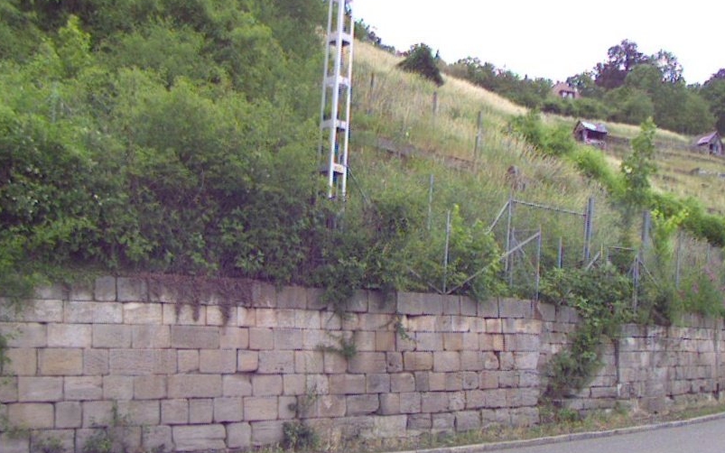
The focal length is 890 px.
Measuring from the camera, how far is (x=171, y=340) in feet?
35.8

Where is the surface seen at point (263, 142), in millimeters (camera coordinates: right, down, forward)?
(-1346, -1079, 12051)

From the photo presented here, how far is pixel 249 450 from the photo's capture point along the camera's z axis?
36.5ft

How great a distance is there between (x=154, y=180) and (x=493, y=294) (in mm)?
6454

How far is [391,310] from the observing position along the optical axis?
13532 millimetres

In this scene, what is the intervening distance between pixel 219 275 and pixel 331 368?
89.6 inches

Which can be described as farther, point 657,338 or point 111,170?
point 657,338

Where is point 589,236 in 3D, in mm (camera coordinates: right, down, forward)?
(5110, 280, 21217)

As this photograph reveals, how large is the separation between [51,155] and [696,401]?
16.2 meters

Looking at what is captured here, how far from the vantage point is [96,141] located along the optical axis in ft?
36.3

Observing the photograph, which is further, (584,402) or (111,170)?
(584,402)

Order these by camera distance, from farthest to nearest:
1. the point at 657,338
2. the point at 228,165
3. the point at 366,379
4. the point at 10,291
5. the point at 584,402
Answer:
the point at 657,338
the point at 584,402
the point at 366,379
the point at 228,165
the point at 10,291

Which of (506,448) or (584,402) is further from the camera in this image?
(584,402)

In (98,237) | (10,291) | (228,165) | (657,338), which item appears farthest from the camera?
(657,338)

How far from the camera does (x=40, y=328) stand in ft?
32.1

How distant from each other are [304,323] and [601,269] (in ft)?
29.7

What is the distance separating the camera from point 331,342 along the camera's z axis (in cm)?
1263

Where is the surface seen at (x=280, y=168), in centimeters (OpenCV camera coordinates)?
(-113, -75, 1214)

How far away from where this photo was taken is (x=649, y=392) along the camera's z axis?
63.8 feet

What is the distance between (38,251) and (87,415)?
1.95m

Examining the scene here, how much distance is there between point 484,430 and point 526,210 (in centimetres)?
564

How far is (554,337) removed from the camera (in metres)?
17.7

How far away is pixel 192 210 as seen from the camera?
11369 millimetres
